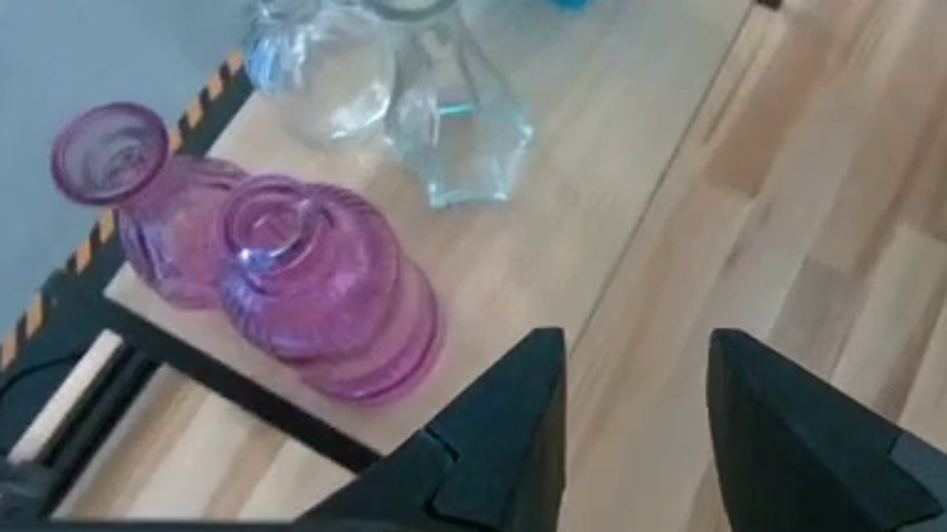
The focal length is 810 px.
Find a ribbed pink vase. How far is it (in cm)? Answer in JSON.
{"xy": [329, 302], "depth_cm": 25.2}
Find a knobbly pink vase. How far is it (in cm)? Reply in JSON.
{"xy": [118, 170], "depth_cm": 25.4}
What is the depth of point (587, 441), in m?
0.471
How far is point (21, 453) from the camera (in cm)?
46.2
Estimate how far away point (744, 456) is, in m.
0.090
